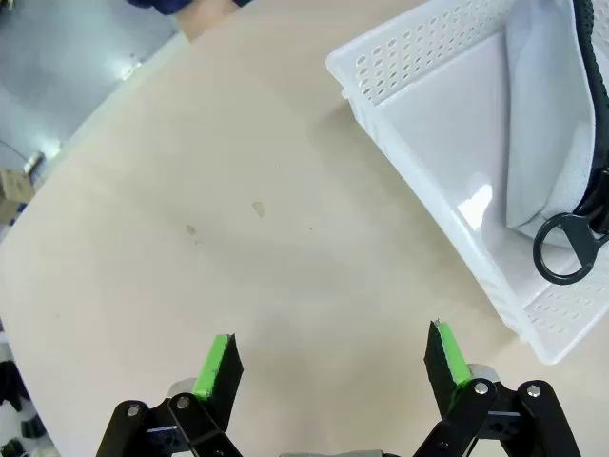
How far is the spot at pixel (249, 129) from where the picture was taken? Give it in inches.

About 11 in.

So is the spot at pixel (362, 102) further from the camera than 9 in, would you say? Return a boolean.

False

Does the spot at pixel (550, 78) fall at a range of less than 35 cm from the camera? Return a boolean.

True

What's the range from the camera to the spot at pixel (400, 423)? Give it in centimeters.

The spot at pixel (400, 423) sits about 22 cm away.

